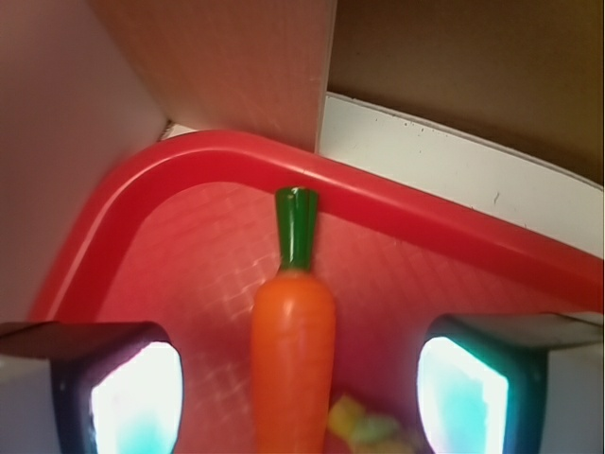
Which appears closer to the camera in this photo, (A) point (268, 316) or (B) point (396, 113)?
(A) point (268, 316)

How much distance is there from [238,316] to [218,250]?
30 millimetres

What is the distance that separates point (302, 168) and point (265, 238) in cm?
3.5

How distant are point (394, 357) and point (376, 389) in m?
0.014

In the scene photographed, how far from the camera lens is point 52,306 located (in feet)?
0.382

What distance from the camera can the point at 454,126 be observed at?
0.155 metres

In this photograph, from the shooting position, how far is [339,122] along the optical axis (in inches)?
6.27

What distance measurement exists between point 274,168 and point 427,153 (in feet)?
0.258

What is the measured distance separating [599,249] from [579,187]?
32mm

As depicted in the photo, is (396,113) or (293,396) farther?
(396,113)

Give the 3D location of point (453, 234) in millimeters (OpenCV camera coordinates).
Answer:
(67, 1, 124)

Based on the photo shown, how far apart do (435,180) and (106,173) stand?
0.152 meters

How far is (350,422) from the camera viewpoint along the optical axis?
4.26 inches

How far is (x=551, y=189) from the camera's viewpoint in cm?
14.3

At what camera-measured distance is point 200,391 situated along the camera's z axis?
0.407 ft

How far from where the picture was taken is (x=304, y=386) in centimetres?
10.6

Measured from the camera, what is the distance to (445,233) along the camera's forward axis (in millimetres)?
126

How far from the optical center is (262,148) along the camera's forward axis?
0.132 meters

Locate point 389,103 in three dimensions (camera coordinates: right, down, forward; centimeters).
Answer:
(5.3, -6.6, 15.8)

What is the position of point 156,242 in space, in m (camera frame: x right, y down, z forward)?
(-0.059, 0.005, 0.139)
